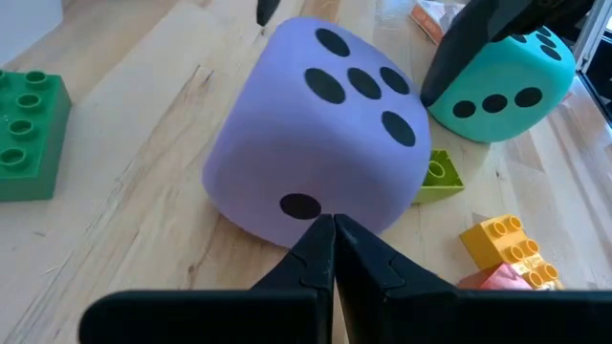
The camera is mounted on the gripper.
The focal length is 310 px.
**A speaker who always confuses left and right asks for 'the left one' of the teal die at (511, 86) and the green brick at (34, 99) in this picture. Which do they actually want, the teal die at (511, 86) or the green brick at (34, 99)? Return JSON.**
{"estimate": "the teal die"}

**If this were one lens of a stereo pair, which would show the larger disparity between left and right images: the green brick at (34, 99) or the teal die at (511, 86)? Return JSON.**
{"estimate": "the green brick"}

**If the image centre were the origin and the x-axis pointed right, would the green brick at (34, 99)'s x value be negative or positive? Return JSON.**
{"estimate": "negative"}

